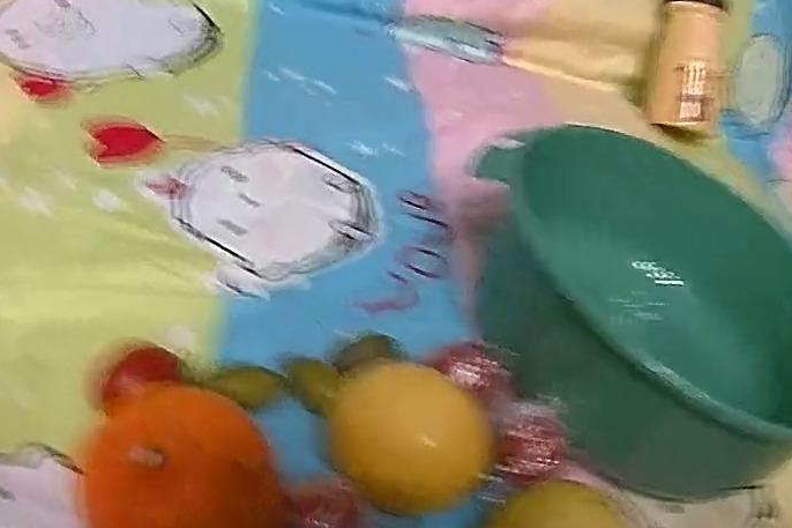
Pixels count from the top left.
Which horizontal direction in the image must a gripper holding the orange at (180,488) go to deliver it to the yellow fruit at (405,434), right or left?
right
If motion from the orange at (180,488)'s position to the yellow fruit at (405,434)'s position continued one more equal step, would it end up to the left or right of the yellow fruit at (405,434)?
right
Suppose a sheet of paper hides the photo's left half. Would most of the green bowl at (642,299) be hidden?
no
